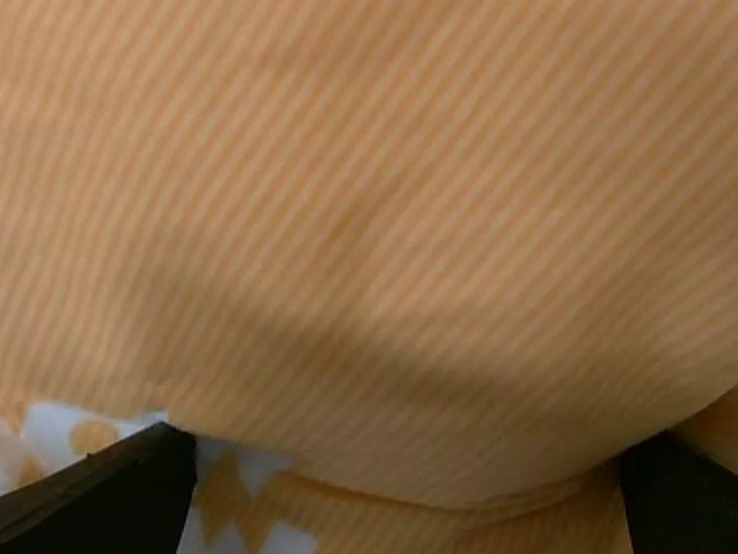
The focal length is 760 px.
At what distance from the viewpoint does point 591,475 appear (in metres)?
0.137

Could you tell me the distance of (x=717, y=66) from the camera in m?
0.088

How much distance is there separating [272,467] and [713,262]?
84 millimetres

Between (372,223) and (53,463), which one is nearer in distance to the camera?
(372,223)

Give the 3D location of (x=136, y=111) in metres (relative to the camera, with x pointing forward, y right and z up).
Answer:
(0.110, -0.032, 0.023)

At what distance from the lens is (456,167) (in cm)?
10.0

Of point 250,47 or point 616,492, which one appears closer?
point 250,47

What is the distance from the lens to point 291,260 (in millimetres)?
107

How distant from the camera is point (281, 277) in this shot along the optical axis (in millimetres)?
108

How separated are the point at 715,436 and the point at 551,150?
0.059 m

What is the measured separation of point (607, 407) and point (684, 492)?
0.69 inches

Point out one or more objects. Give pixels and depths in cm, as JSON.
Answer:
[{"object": "striped orange fabric", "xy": [438, 173], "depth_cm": 10.0}]

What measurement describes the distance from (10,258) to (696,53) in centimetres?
10.7

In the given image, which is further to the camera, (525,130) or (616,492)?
(616,492)

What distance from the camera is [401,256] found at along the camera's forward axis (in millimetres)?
103

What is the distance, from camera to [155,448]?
13.1cm

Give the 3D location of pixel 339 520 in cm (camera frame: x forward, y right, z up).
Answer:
(13.5, -0.5, -4.4)

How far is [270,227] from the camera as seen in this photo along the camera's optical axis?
0.350 ft
